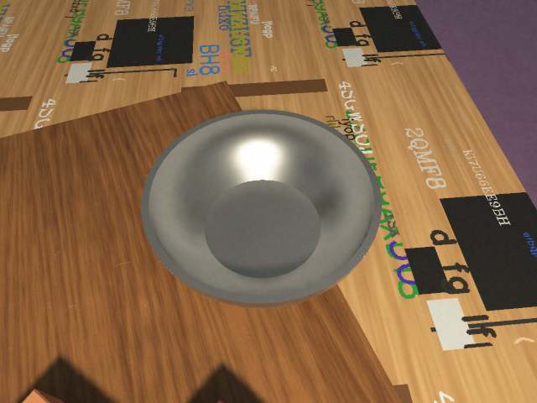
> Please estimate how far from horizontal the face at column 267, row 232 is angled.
0 deg
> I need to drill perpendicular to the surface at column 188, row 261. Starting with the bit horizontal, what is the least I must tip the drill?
42 deg
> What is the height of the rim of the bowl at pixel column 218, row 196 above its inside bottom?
1.5 inches
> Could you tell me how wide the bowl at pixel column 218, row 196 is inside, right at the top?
5.1 inches
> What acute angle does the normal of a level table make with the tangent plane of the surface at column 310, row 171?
49 deg
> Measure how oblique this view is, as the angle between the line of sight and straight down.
36 deg
